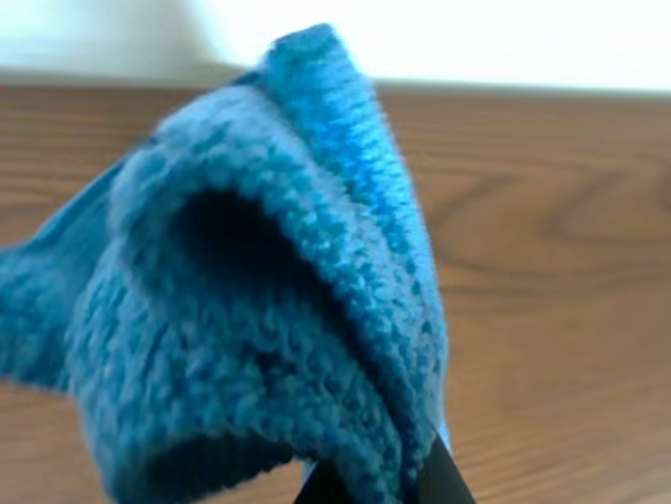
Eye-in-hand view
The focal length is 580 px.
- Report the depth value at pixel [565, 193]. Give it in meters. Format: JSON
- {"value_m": 0.427}
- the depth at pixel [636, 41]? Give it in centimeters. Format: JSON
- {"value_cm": 44.1}
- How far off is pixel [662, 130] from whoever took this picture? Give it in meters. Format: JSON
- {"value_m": 0.491}
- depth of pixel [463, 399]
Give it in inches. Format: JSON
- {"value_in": 13.8}
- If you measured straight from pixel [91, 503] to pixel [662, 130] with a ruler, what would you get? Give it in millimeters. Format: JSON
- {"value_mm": 509}
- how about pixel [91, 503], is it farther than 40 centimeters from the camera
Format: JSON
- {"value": false}
